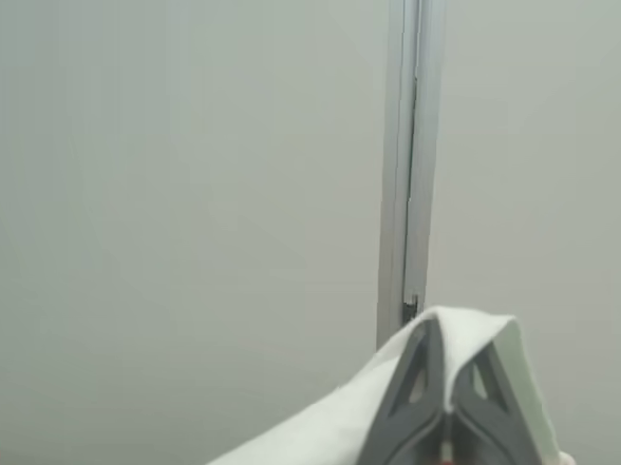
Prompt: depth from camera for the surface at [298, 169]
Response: 782 millimeters, roughly.

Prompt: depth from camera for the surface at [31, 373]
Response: 978 millimeters, roughly.

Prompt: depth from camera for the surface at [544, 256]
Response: 654 millimeters, roughly.

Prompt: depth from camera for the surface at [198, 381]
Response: 866 millimeters, roughly.

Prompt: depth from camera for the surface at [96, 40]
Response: 883 millimeters, roughly.

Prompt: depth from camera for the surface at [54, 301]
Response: 947 millimeters, roughly.

